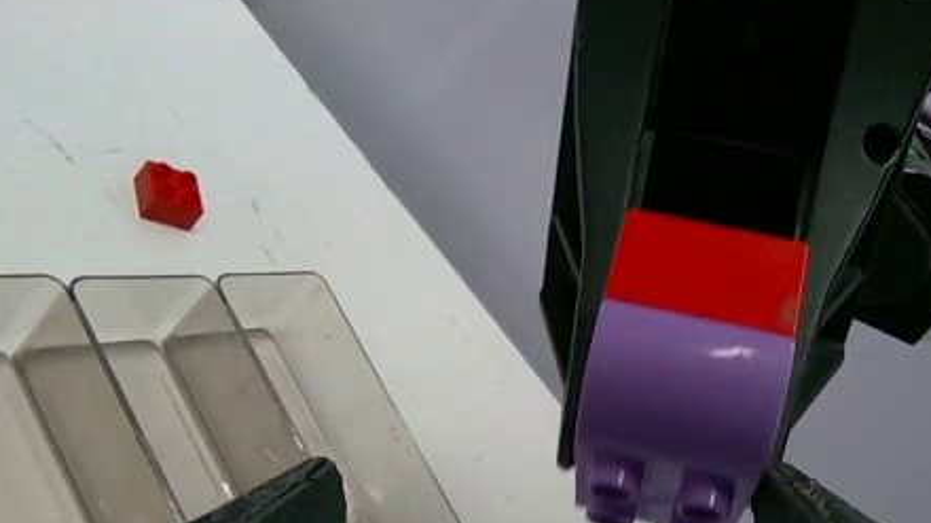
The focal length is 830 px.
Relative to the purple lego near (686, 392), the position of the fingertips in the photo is lower.
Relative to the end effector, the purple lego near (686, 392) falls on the right.
